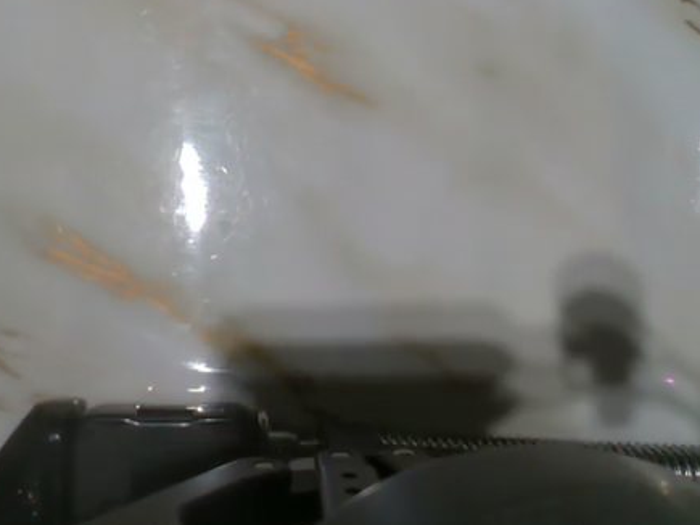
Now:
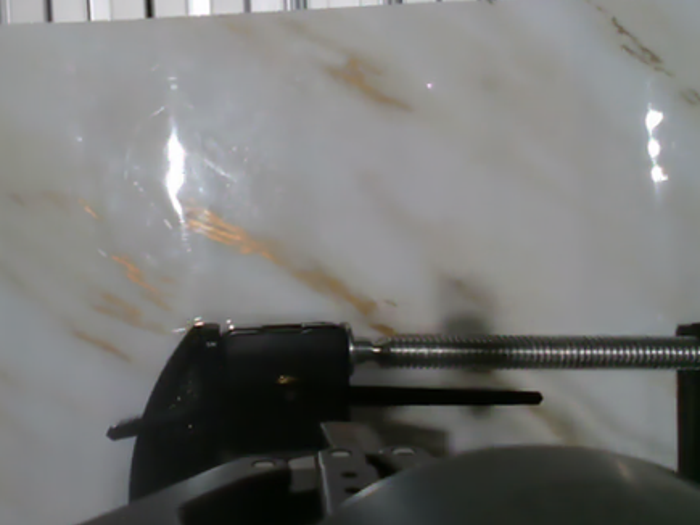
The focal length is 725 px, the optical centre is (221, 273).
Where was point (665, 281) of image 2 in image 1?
out of view
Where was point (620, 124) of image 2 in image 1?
[681, 136]
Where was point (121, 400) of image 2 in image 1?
out of view
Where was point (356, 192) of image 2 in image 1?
[291, 220]
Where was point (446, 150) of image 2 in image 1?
[424, 164]
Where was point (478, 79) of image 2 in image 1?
[474, 64]
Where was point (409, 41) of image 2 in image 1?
[376, 6]
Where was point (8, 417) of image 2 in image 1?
out of view
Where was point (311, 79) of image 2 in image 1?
[232, 56]
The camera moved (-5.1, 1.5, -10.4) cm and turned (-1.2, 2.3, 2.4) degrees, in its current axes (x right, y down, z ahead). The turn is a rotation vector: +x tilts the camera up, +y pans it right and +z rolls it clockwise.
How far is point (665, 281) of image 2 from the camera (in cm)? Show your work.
Match in image 1: out of view, so can't triangulate
Depth ≈ 34.8 cm
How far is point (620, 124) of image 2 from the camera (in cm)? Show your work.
Match in image 1: (681, 136)
Lens distortion: small
With the camera's turn undone = (681, 136) rotated by (1.2, -2.3, -2.4) degrees = (637, 105)
Shift in y = 105 − 124 = -19 px
Pixels from centre = 105 − 273 = -168 px
Depth = (focal length × move down − pixels from centre × move ahead) ÷ shift = (725 × 1.5 − (-168) × (-10.4)) ÷ (-19) = (1087.5 − 1747.2) ÷ (-19) = -659.7 ÷ (-19) = 34.7 cm
